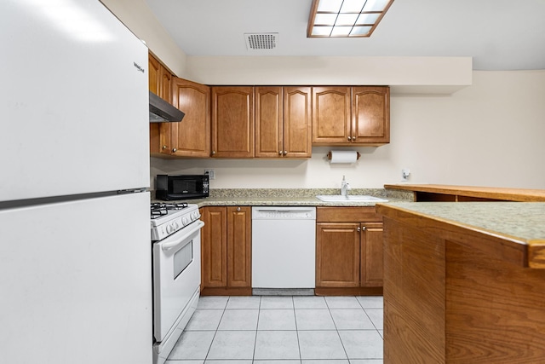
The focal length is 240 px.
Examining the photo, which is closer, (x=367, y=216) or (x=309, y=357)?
(x=309, y=357)

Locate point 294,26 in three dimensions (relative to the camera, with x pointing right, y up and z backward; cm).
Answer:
(19, 133, -207)

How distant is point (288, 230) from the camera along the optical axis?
7.38 ft

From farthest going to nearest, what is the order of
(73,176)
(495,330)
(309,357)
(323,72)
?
(323,72), (309,357), (73,176), (495,330)

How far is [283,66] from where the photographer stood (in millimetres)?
2543

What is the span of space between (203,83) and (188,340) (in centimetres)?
230

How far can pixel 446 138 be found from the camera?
2881 mm

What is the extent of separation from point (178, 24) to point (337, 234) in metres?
2.31

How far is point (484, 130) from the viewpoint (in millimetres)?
2881

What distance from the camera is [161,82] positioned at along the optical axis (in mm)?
1993

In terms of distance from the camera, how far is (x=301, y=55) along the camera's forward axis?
2543 millimetres

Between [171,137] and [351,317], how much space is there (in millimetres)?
2114

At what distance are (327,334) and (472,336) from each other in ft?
4.62

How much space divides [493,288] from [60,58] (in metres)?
1.08

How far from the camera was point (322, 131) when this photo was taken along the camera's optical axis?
2.54 meters

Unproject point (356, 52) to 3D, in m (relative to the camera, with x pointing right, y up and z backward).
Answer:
(0.86, 1.33, -2.48)

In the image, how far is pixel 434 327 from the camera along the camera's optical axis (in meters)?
0.53

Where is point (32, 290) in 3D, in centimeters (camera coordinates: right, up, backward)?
(-51, -23, -51)

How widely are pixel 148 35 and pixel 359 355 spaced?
267 cm

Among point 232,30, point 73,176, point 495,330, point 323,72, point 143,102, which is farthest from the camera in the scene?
point 323,72

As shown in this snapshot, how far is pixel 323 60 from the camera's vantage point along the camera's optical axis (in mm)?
2549

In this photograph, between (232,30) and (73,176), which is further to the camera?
(232,30)

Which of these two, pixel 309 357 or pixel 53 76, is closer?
pixel 53 76
